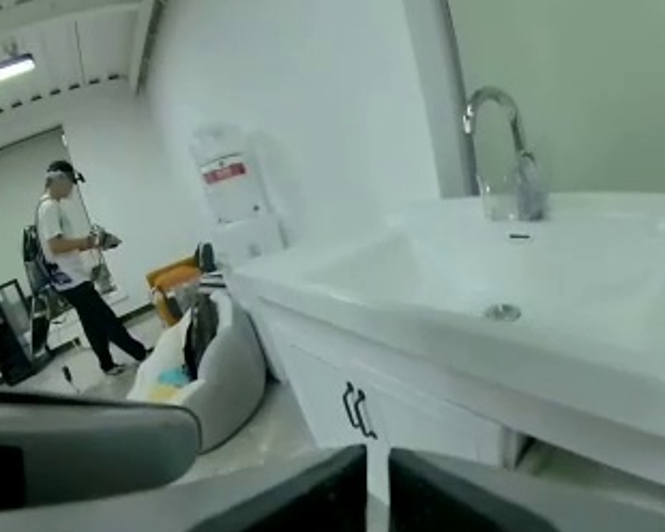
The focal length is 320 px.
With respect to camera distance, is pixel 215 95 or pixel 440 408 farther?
pixel 215 95

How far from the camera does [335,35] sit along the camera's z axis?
902 millimetres

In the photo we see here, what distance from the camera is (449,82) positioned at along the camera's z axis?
78.7 cm

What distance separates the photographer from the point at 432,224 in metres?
0.763

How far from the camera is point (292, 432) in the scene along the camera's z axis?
127.9 centimetres

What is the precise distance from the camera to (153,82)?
2952mm

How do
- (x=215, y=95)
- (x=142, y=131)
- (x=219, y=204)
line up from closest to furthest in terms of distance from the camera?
(x=219, y=204)
(x=215, y=95)
(x=142, y=131)

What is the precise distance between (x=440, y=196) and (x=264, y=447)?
1189 mm

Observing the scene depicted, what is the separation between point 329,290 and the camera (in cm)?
43.7

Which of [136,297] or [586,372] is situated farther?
[136,297]

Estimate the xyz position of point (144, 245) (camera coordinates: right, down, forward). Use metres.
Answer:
(-2.248, -0.269, 3.732)

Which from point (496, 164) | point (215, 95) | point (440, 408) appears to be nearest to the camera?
point (440, 408)

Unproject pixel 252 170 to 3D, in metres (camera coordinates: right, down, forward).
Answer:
(-0.388, -0.456, 1.545)

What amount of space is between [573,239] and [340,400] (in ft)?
1.814

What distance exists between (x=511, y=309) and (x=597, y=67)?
576 mm

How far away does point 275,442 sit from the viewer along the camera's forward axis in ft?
4.107

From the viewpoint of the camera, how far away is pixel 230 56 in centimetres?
148.8

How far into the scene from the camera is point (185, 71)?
2.088 metres

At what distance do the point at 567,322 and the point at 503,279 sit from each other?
0.158 meters

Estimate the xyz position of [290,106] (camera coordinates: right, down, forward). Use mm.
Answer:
(-173, -619, 1220)

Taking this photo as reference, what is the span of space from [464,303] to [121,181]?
13.465ft

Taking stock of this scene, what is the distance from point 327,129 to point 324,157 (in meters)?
0.102
